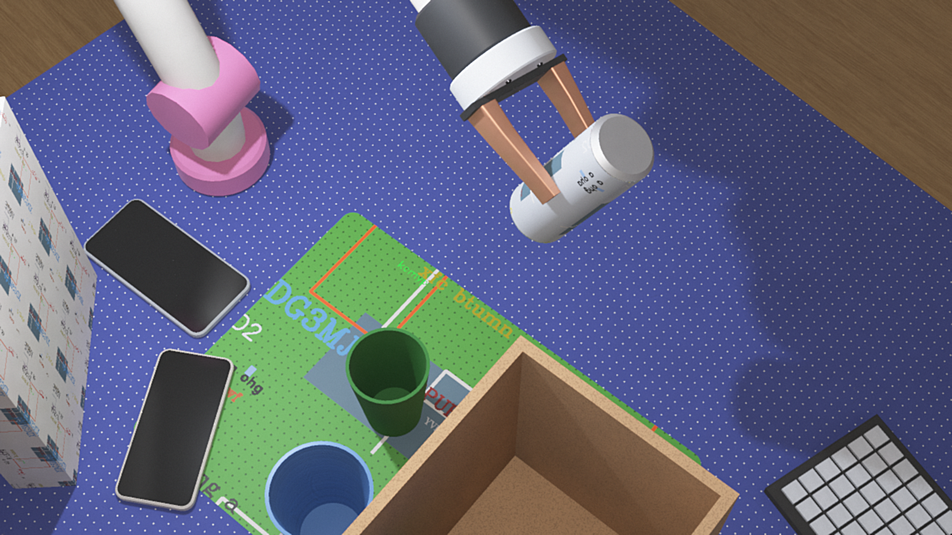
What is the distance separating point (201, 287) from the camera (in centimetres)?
126.6

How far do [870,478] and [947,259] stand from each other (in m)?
0.26

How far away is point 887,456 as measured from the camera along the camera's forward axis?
1.17 meters

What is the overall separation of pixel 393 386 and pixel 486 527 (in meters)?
0.16

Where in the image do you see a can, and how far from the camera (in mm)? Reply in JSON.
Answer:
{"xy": [585, 177], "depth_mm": 944}

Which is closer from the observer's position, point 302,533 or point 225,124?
point 302,533

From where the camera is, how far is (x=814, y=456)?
1177 mm

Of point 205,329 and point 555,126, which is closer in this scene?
point 205,329

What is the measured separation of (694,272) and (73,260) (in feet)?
1.92

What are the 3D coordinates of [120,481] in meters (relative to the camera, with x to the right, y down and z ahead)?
(-0.316, 0.191, 1.170)

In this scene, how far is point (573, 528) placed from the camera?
1.15 meters

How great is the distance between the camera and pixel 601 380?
4.029 feet

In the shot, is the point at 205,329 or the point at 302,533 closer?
the point at 302,533

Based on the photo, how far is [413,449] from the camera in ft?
3.92

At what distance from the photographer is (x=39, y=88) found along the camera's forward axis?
139.3 centimetres

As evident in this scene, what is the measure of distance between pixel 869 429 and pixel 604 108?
428 mm

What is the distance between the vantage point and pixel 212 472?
1182 millimetres

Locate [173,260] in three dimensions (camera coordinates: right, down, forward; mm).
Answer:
(-294, -7, 1281)
